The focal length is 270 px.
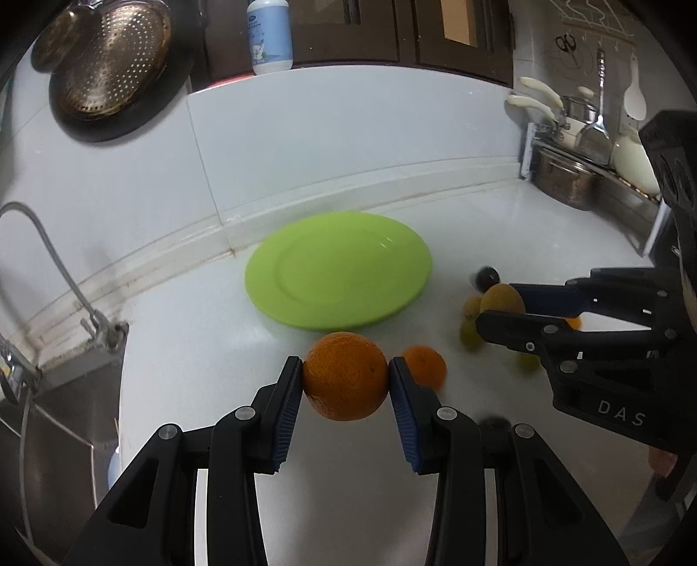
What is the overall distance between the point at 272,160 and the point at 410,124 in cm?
24.1

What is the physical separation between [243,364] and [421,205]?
1.238 ft

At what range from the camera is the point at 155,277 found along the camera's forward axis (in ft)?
1.10

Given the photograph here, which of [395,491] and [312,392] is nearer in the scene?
[312,392]

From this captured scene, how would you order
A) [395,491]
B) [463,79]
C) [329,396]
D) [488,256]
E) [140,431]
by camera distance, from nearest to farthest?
[329,396] → [395,491] → [140,431] → [488,256] → [463,79]

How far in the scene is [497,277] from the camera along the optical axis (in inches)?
10.20

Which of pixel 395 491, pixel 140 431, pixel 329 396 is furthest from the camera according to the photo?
pixel 140 431

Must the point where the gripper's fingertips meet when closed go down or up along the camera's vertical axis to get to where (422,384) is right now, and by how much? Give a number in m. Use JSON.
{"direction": "down", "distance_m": 0.029}

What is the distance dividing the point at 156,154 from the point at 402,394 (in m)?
0.38

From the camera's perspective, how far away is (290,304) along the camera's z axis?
26.5 centimetres

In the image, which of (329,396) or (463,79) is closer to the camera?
(329,396)

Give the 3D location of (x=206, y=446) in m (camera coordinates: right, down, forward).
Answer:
(-0.042, 0.046, 0.063)

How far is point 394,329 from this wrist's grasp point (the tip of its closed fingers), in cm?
12.7

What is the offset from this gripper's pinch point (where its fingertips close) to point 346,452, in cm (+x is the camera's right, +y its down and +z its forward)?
(0.1, 7.9, 3.8)

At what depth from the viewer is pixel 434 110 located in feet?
1.23

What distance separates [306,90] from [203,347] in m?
0.35

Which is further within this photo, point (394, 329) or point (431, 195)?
point (431, 195)

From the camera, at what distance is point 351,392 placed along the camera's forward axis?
9.7cm

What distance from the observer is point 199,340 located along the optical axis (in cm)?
25.7

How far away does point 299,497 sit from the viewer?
0.14 m

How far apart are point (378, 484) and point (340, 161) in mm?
408

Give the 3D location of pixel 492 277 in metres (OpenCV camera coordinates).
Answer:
(0.158, -0.019, 0.257)

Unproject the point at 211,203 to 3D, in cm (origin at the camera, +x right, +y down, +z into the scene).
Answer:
(-19.0, -13.0, 33.1)

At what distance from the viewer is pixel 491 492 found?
0.12 m

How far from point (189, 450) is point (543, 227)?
53.7 cm

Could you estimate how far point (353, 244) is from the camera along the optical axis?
34.8cm

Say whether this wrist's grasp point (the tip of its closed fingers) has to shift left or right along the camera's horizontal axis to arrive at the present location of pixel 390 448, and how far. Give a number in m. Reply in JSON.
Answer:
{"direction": "right", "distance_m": 0.033}
